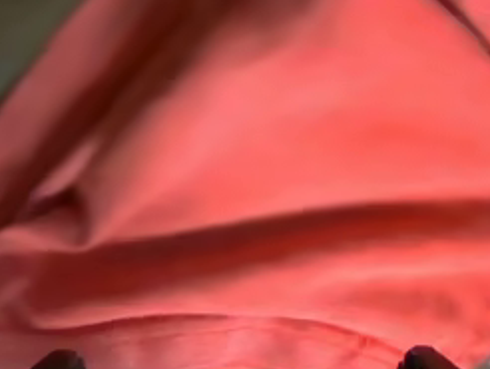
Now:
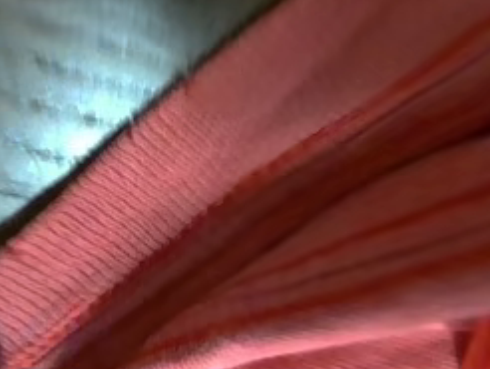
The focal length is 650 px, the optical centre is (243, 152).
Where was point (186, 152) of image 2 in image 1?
[50, 89]
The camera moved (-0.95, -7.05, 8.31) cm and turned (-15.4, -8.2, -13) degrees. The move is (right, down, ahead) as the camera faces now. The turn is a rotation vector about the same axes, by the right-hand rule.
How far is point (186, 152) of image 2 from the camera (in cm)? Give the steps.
Match in image 1: (50, 89)
Lens distortion: small
Without the rotation = (50, 89) rotated by (15.4, 8.2, 13) degrees = (177, -125)
Parallax in y = -125 - 152 = -277 px
Pixels from centre = -125 - 152 = -277 px
Depth = (focal length * move down - pixels from centre * move ahead) / parallax = (650 * (-7.05) - (-277) * 8.31) / (-277) = (-4582.5 - (-2301.87)) / (-277) = -2280.63 / (-277) = 8.2 cm
